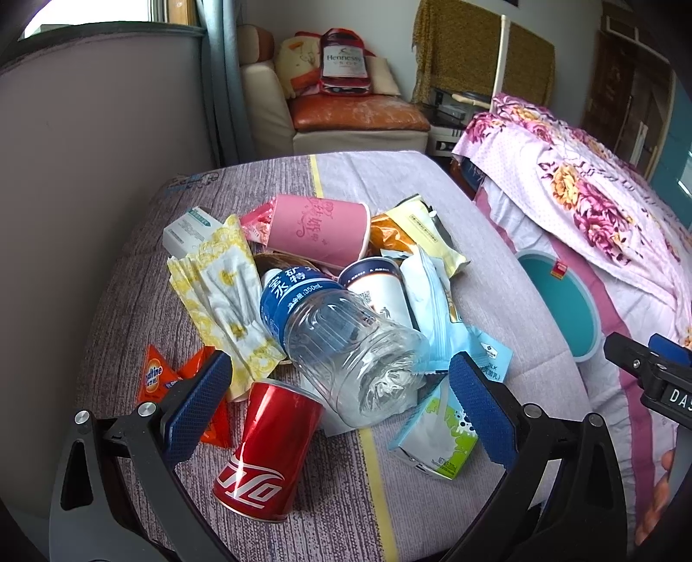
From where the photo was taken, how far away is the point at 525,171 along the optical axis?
0.500 meters

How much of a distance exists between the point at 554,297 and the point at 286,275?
52.5 centimetres

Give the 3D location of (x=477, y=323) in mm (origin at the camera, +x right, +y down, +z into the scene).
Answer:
(140, 42, 240)

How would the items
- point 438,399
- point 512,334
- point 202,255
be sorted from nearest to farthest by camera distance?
point 438,399 → point 202,255 → point 512,334

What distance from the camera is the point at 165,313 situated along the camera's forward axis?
245 millimetres

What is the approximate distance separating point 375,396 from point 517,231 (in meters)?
0.692

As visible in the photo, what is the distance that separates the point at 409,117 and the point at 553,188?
0.811 metres

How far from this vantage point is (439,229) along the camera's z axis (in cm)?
27.7

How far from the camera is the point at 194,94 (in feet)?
2.339

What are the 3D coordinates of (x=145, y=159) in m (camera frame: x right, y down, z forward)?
(-0.480, -0.304, 0.482)

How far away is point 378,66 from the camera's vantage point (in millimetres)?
1164

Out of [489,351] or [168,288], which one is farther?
[168,288]

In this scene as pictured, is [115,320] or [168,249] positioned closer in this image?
[115,320]

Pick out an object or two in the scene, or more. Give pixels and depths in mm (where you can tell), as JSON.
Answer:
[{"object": "red can", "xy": [268, 454], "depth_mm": 125}, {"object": "clear water bottle", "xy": [346, 346]}, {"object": "milk carton", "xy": [437, 437], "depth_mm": 139}]

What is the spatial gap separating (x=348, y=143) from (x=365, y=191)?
0.813 metres

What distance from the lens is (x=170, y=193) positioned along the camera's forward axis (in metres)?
0.407

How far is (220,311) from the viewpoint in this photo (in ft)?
0.625

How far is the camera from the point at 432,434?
0.140 metres
